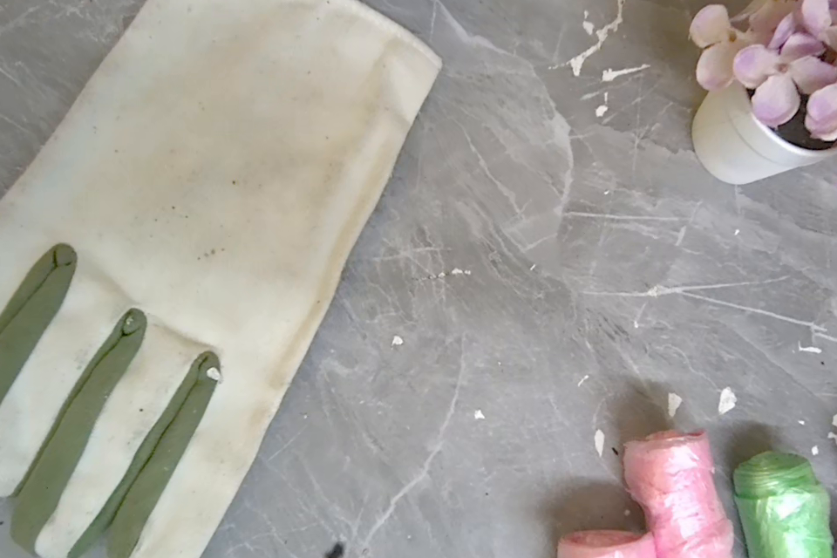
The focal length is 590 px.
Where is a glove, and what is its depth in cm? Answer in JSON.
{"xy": [103, 340], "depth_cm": 23.7}
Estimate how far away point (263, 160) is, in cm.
26.3
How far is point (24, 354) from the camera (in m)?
0.230
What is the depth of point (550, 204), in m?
0.298
